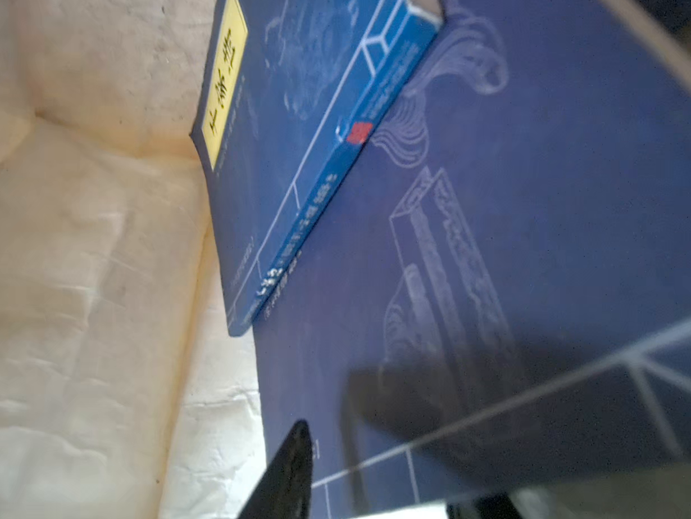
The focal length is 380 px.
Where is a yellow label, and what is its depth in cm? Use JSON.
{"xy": [234, 25], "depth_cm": 17.0}
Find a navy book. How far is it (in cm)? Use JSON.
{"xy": [515, 233], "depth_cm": 6.3}
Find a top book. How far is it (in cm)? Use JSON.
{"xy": [327, 13], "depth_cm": 9.9}
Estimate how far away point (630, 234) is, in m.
0.049
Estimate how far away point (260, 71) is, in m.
0.144
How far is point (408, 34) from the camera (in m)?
0.074
